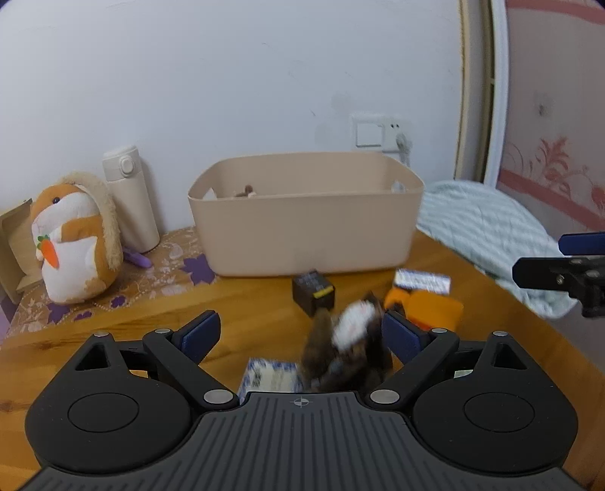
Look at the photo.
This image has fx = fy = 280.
Work out how far the blurred brown-and-white plush located at 348,347 is from the camera's viewpoint.

19 cm

does the black box located at 313,297 sit closer to the lens than the wall socket located at 378,130 does
Yes or no?

Yes

Given the beige bin located at 302,226 and the white flask located at 130,199, return the one farther from the camera.

The white flask

Which of the two, the spot at pixel 185,307 or the spot at pixel 233,71, is further from the camera?

The spot at pixel 233,71

How much distance separates the camera from the orange-and-white hamster plush located at 72,241?

27 cm

Depth of the white-and-blue packet located at 423,281 from the viewer?

29 cm

For this image, determine the depth of the striped blanket located at 487,234.

44 cm

